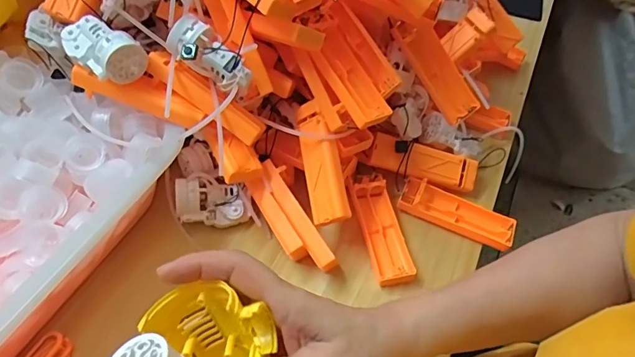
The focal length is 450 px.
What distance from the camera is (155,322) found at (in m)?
0.253

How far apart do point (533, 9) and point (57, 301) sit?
858mm

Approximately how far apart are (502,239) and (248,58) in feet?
0.924

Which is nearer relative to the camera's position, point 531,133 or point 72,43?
point 72,43

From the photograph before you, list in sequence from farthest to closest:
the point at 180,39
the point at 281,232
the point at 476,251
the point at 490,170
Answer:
the point at 490,170
the point at 476,251
the point at 281,232
the point at 180,39

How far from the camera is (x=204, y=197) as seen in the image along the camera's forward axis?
1.362 ft

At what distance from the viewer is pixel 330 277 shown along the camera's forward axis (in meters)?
0.397

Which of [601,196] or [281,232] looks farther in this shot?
[601,196]

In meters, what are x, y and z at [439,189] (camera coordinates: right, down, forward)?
(0.121, 0.011, 0.446)

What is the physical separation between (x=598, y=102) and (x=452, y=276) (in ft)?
3.482

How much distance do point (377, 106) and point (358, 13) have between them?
9.5 centimetres

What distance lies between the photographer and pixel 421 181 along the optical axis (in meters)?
0.439

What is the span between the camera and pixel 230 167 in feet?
1.237

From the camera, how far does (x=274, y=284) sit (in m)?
0.254

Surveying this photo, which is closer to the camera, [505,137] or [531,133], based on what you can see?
[505,137]

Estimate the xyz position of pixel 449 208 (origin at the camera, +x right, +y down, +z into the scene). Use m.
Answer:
(0.128, 0.029, 0.440)

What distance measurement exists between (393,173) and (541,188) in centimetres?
111.9

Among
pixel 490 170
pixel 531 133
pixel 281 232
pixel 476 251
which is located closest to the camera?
pixel 281 232

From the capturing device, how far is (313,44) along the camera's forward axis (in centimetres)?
35.2

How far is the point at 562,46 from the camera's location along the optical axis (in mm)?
1154

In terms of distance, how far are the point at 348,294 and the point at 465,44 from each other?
0.284m

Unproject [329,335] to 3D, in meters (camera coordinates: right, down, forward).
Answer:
(0.006, 0.087, 0.250)

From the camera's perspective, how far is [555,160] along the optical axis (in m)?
1.328
